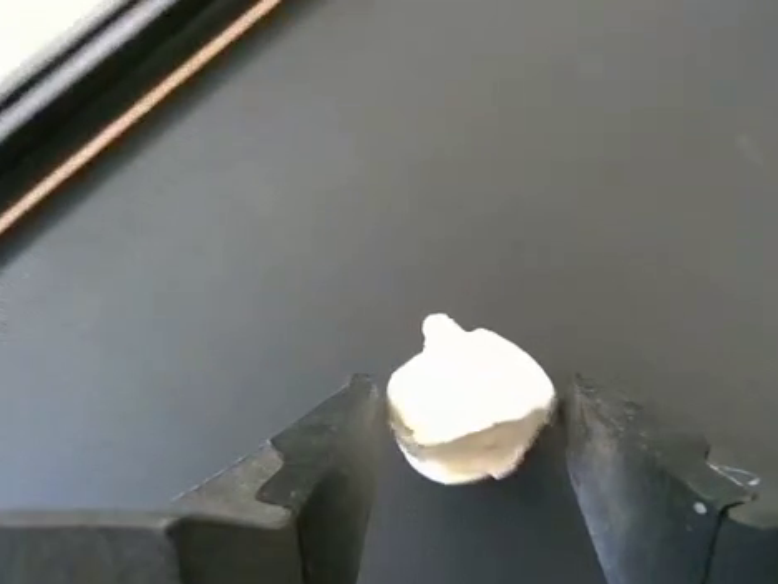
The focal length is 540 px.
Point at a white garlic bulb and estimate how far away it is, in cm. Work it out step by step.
Pixel: (466, 422)
Edges: (425, 475), (505, 339)
Size in the image = √((505 − 425)² + (475 − 339)²) = 158 px
Actual size ≈ 3.2 cm
Depth = focal length × actual size / size in the image = 540 × 3.2 / 158 = 10.9 cm
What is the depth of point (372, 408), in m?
0.092
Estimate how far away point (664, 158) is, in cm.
11.7
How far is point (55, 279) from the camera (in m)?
0.137
